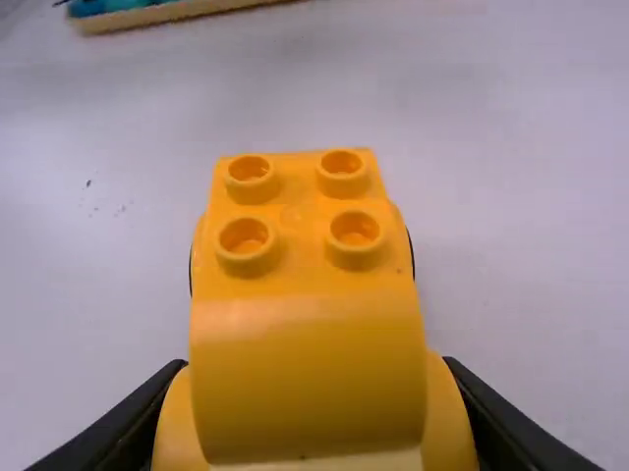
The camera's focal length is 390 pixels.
### Less than 9 cm from the camera: is that where pixel x=317, y=427 is? Format: JSON
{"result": true}

### is pixel x=385, y=167 further away than 30 cm from cam
Format: JSON
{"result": false}

### Pixel x=3, y=232 — depth (centimetres)? Format: JSON
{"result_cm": 17.6}

### Estimate depth: pixel x=610, y=436. [centimetres] Format: JSON
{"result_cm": 9.6}

